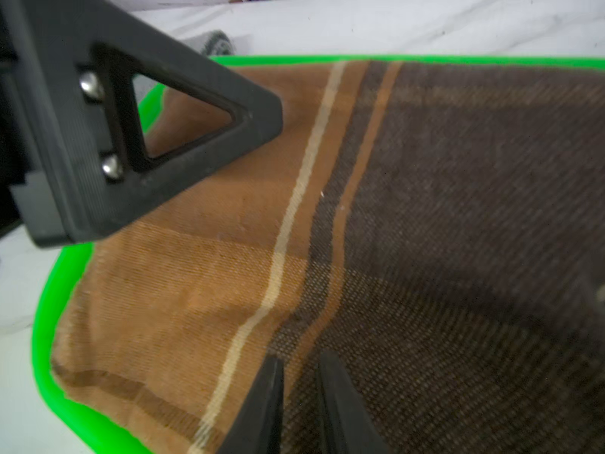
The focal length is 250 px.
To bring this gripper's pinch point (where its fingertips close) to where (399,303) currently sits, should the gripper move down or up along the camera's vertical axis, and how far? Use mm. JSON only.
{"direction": "up", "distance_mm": 21}

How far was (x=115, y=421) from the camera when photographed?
0.458 ft

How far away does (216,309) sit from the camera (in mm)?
129

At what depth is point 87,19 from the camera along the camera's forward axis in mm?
74

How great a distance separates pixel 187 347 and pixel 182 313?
0.02m

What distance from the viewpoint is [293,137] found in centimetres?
14.4

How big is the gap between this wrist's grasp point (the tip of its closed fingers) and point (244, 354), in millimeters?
31

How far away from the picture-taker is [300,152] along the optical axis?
14.1 cm

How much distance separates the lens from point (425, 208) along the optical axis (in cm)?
10.3

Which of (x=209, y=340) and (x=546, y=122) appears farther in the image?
(x=209, y=340)

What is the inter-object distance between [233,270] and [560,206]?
0.445 feet

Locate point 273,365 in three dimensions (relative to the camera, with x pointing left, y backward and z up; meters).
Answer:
(0.010, -0.084, -0.042)

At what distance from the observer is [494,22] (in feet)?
0.84

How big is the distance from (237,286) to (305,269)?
3.8 centimetres

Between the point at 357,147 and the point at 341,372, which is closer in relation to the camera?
the point at 341,372

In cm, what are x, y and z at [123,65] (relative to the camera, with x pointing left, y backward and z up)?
(6.2, -8.6, 5.2)

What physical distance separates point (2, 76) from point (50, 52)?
1.3cm

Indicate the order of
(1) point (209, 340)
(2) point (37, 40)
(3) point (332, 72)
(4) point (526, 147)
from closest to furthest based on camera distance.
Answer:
1. (2) point (37, 40)
2. (4) point (526, 147)
3. (1) point (209, 340)
4. (3) point (332, 72)

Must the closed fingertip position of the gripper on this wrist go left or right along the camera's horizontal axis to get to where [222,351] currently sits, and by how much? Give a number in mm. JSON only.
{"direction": "left", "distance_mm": 36}

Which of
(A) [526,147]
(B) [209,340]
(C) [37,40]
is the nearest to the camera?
(C) [37,40]

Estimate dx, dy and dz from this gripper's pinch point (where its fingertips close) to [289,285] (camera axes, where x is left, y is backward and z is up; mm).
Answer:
(6, -27, 23)

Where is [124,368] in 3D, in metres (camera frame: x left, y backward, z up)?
(0.098, -0.139, -0.073)

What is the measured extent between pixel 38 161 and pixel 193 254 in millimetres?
77

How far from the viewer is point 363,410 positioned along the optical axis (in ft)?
0.22

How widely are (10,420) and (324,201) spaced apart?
435 mm

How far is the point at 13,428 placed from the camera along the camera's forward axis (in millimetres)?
279

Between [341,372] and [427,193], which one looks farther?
[427,193]
